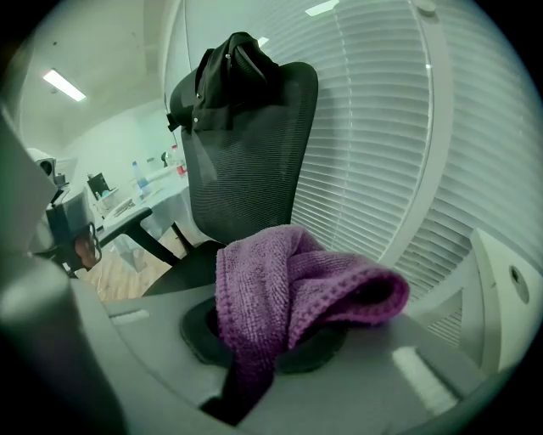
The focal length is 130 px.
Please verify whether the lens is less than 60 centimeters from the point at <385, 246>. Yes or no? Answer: yes
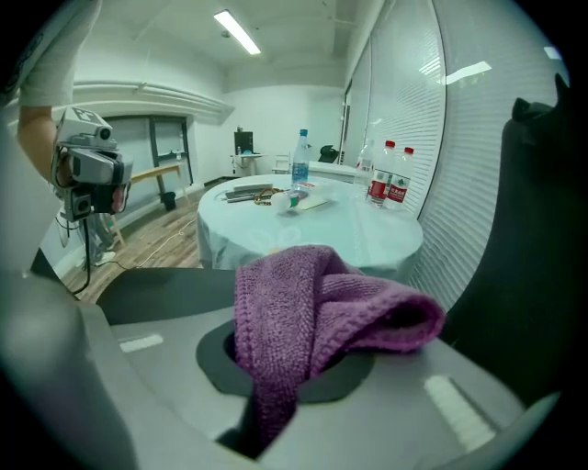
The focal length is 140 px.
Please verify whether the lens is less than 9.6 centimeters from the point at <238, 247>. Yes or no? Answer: no
